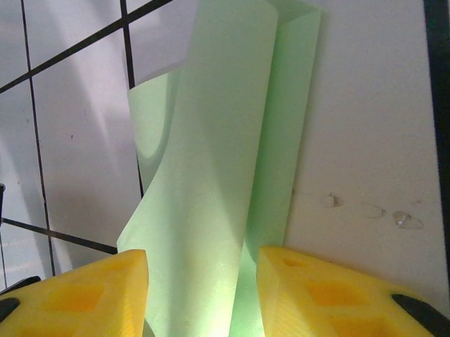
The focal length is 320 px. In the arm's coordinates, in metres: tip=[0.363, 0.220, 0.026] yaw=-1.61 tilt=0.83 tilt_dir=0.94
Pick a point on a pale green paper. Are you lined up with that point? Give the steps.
Pale green paper: at (189, 220)
Where the gripper would land if lowered vertically: (208, 261)
Offset right in the image ~ -0.007 m
Offset up in the image ~ 0.012 m
Image right, in the arm's axes = (cos(yaw), sin(yaw)) = (cos(-1.61), sin(-1.61)) = (-0.039, -0.999)
Image up, in the arm's axes = (-sin(yaw), cos(yaw)) = (0.999, -0.039)
Move = offset right * image right + offset up * image up = -0.007 * (-0.039, -0.999) + 0.012 * (0.999, -0.039) = (0.012, 0.007) m
Goal = tip + move = (0.363, 0.220) + (0.012, 0.007) = (0.375, 0.227) m
Length of the move = sqrt(0.012**2 + 0.007**2) = 0.014 m
Lined up (within 0.02 m)? 0.014 < 0.02, so yes
